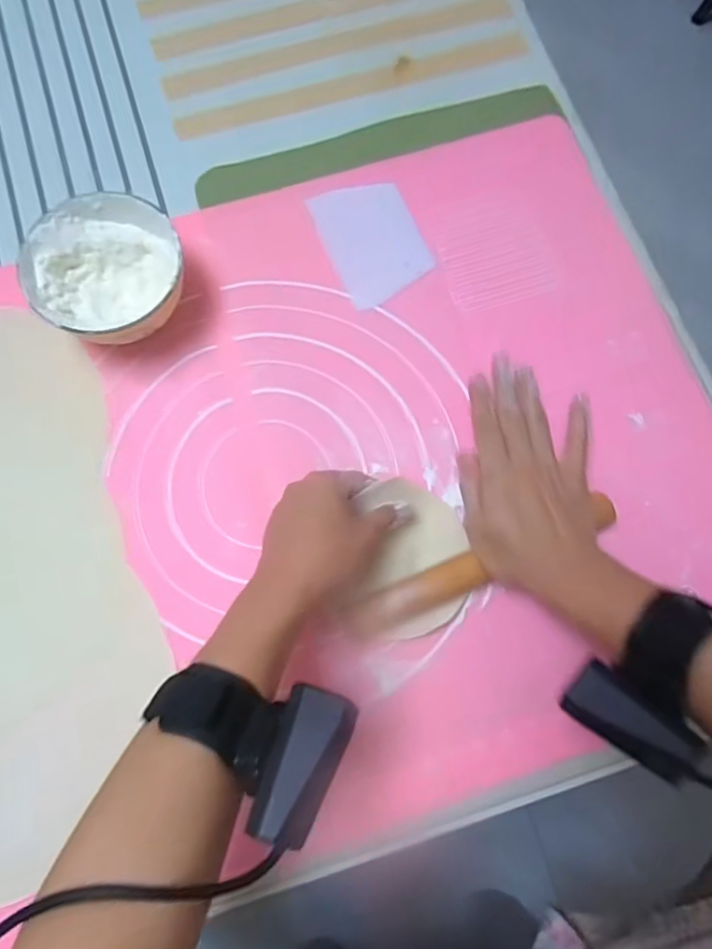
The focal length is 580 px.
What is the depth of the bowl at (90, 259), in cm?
46.3
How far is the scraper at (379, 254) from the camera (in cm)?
50.0
